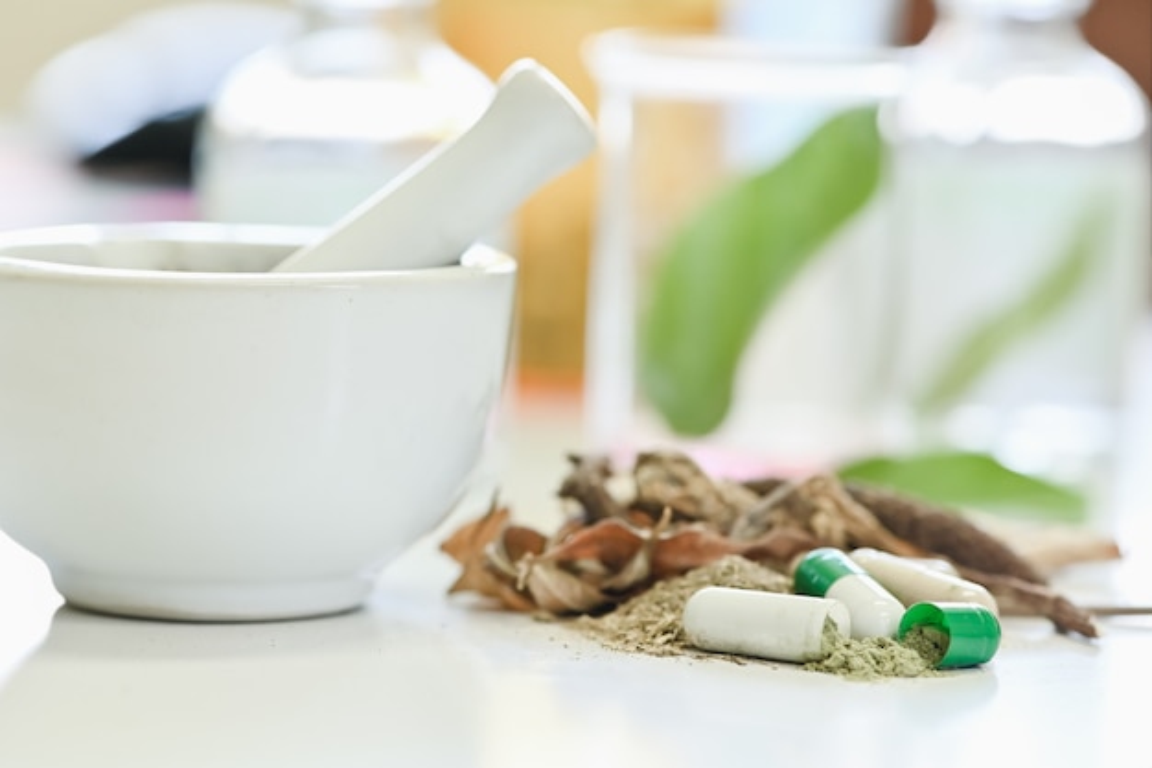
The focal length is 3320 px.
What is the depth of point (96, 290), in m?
0.393
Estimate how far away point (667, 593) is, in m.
0.415
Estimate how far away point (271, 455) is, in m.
0.399
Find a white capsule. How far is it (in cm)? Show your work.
Pixel: (762, 623)
Edges: (683, 617), (851, 628)
Apparent size = sqrt((851 - 683)^2 + (628 - 617)^2) = 168 px
True size ≈ 2.0 cm
Depth = focal length * true size / apparent size = 3320 * 2.0 / 168 = 39.5 cm
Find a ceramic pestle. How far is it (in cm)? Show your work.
Pixel: (460, 181)
Edges: (273, 269), (578, 104)
Apparent size = sqrt((578 - 273)^2 + (269 - 104)^2) = 347 px
True size ≈ 4.4 cm
Depth = focal length * true size / apparent size = 3320 * 4.4 / 347 = 42.1 cm
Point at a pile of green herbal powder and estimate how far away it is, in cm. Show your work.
Pixel: (737, 571)
Edges: (578, 619), (939, 656)
Apparent size = sqrt((939 - 578)^2 + (656 - 619)^2) = 363 px
True size ≈ 4.5 cm
Depth = focal length * true size / apparent size = 3320 * 4.5 / 363 = 41.2 cm
